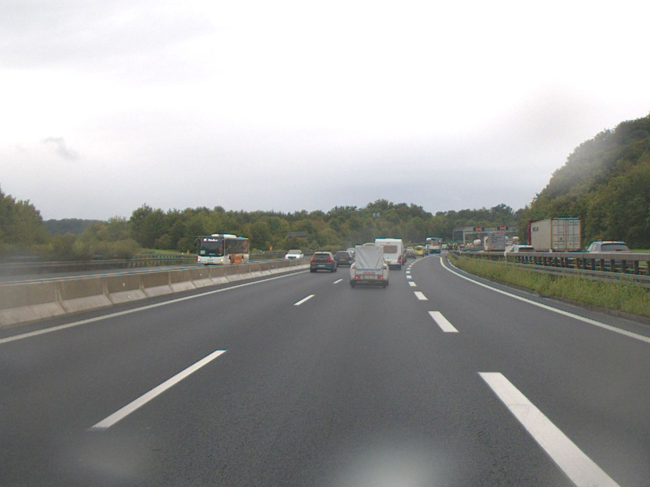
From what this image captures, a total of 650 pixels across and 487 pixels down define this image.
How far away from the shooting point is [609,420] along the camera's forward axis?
7.93 m

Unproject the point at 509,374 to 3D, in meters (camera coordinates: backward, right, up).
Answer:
(-10.84, 2.33, -1.59)

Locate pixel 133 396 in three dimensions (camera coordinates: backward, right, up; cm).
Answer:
(-948, -205, -157)

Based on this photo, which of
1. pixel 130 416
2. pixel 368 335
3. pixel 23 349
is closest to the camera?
pixel 130 416

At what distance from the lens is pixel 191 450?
272 inches

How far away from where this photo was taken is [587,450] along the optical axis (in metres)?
6.63

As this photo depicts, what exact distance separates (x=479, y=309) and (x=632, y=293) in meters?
4.10

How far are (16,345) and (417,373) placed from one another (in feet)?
22.9

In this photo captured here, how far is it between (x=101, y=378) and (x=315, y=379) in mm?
2642

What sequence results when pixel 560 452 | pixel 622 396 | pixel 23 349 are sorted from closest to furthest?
pixel 560 452, pixel 622 396, pixel 23 349

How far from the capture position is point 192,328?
17877 millimetres

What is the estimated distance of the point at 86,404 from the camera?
8.98 metres

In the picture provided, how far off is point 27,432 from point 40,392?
7.49ft

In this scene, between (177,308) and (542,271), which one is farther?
(542,271)

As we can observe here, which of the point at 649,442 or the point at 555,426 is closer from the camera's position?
the point at 649,442

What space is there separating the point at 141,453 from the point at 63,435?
1047 millimetres

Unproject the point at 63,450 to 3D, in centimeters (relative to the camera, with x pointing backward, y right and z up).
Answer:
(-685, -201, -152)

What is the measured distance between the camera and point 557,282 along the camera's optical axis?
31863 millimetres

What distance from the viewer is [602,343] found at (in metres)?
15.0

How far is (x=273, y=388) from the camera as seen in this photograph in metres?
10.1

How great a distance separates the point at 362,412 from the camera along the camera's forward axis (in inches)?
335

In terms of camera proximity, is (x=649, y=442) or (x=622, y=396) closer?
(x=649, y=442)

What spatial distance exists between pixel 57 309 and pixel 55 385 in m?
10.7
